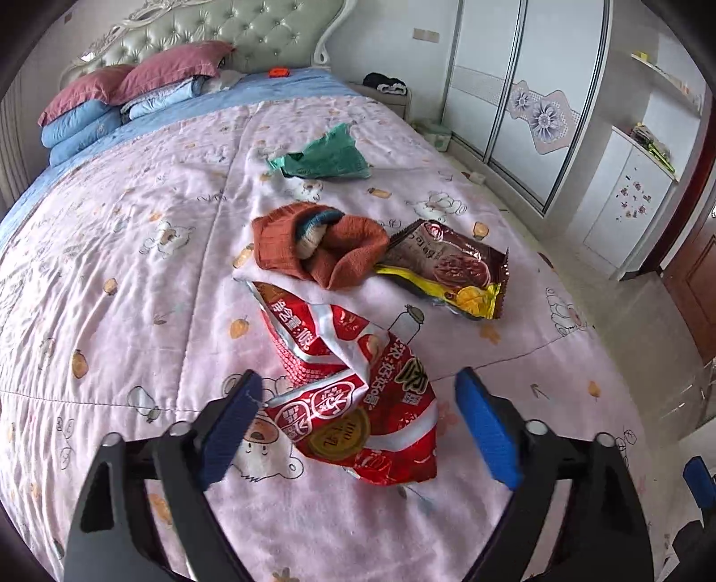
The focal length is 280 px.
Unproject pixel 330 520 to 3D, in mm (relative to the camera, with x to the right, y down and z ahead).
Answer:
(-12, 93, 89)

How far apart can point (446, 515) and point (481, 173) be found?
177.8 centimetres

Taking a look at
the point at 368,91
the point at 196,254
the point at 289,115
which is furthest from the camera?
the point at 368,91

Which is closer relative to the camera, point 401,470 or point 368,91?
point 401,470

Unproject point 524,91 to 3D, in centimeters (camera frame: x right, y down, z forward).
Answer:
(87.8, -111.1, 94.6)

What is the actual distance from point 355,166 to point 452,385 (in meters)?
0.227

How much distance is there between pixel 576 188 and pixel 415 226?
1.344 meters

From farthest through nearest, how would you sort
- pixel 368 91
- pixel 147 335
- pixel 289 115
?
pixel 368 91 → pixel 289 115 → pixel 147 335

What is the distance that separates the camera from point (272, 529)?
8.3cm

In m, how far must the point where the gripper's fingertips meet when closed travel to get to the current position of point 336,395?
0.039

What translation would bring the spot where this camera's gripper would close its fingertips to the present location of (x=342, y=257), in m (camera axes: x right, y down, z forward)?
(-0.010, -0.060, 0.031)

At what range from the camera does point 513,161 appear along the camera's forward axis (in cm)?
122.0

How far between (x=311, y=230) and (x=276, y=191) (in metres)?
0.124

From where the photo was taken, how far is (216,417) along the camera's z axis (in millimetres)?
72

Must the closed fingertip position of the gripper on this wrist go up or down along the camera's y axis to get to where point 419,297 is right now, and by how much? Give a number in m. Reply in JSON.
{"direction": "up", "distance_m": 0.036}

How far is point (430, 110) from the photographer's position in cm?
168.5

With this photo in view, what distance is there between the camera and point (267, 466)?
0.102m

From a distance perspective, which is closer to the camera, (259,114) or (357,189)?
(357,189)

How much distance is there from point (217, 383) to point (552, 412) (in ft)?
0.628

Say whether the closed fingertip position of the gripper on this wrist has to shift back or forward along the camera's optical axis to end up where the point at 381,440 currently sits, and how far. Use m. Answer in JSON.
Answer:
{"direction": "back", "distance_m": 0.037}

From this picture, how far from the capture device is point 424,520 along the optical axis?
0.295 ft

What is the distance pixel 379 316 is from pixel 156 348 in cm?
13.8

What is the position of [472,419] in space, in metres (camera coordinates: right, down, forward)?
(0.042, 0.044, 0.089)

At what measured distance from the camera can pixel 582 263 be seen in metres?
1.108

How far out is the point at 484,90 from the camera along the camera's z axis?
1198mm

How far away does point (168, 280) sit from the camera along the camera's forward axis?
0.165 meters

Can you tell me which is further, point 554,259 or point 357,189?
point 554,259
